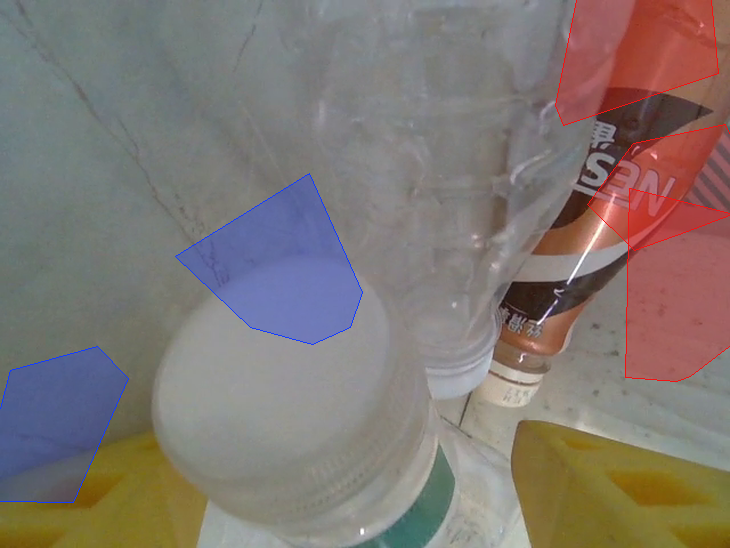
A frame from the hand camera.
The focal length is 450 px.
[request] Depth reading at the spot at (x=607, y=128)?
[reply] 12.9cm.
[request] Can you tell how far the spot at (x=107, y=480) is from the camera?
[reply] 6.9cm.
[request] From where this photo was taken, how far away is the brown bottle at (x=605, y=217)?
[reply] 13.8cm.
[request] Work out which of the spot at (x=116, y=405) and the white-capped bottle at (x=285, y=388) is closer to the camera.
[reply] The white-capped bottle at (x=285, y=388).
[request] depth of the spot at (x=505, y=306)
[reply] 16.6cm.
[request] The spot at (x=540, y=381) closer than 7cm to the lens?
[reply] No.
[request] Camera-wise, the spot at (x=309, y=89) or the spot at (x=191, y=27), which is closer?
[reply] The spot at (x=191, y=27).
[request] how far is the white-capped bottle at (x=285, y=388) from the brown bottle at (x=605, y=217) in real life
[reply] 12.3cm.
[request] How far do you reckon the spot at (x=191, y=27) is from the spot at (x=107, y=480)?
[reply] 7.2cm.
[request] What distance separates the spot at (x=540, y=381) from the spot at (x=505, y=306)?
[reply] 3.8cm.
